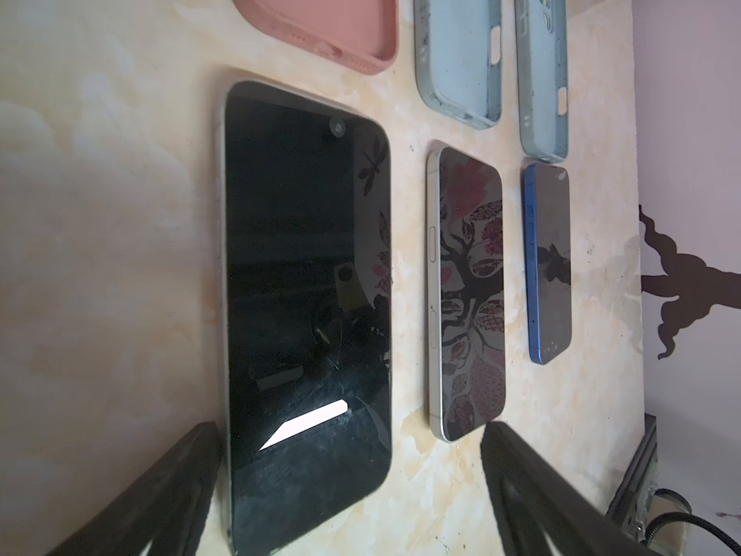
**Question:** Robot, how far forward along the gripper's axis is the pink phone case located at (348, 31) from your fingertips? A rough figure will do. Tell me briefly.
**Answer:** Roughly 98 mm ahead of the tips.

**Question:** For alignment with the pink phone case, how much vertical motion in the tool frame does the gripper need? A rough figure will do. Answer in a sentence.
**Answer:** Shift 112 mm up to line up.

